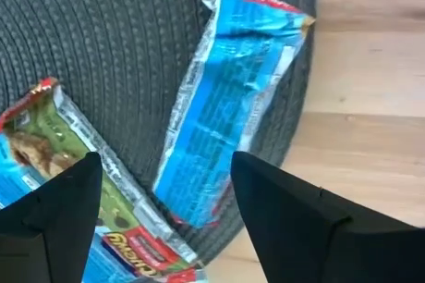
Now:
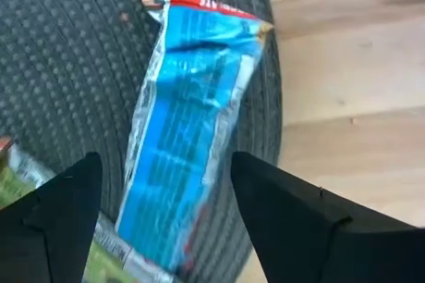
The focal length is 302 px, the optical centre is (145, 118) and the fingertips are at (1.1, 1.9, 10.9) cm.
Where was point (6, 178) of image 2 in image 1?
[48, 113]
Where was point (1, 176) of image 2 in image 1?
[44, 110]
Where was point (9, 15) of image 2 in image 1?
out of view
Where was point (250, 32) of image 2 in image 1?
[294, 26]
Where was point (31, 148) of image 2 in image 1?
[72, 92]
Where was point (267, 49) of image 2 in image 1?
[305, 41]
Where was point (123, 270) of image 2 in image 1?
[132, 214]
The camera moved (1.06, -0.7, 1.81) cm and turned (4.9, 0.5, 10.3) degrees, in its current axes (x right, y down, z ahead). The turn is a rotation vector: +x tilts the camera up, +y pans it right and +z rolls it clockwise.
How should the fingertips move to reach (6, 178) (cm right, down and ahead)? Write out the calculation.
Match in image 1: (48, 113)
Lens distortion: small
Without the rotation = (48, 113) rotated by (-4.9, -0.5, -10.3) degrees = (48, 157)
Parallax in x = 48 - 6 = 42 px
Pixels from centre = 48 - 145 = -97 px
Depth = (focal length * move right - pixels from centre * move ahead) / parallax = (302 * 1.06 - (-97) * 1.81) / 42 = (320.12 - (-175.57)) / 42 = 495.69 / 42 = 11.8 cm
Right of the camera = (x - centre x) * depth / focal length = (6 - 145) * 11.8 / 302 = -5.4 cm
Down from the camera = (y - centre y) * depth / focal length = (178 - 118) * 11.8 / 302 = 2.3 cm
Offset = (right, down, depth) - fingertips = (-5.4, 2.3, 11.8) - (1.1, 1.9, 10.9) = (-6.5, 0.4, 0.9) cm
Is that point where the fingertips would close? no
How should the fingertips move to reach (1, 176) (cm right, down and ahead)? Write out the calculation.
Match in image 1: (44, 110)
Lens distortion: small
Without the rotation = (44, 110) rotated by (-4.9, -0.5, -10.3) degrees = (43, 154)
Parallax in x = 43 - 1 = 42 px
Pixels from centre = 43 - 145 = -102 px
Depth = (focal length * move right - pixels from centre * move ahead) / parallax = (302 * 1.06 - (-102) * 1.81) / 42 = (320.12 - (-184.62)) / 42 = 504.74 / 42 = 12.0 cm
Right of the camera = (x - centre x) * depth / focal length = (1 - 145) * 12.0 / 302 = -5.7 cm
Down from the camera = (y - centre y) * depth / focal length = (176 - 118) * 12.0 / 302 = 2.3 cm
Offset = (right, down, depth) - fingertips = (-5.7, 2.3, 12.0) - (1.1, 1.9, 10.9) = (-6.8, 0.4, 1.1) cm
Is that point where the fingertips would close? no
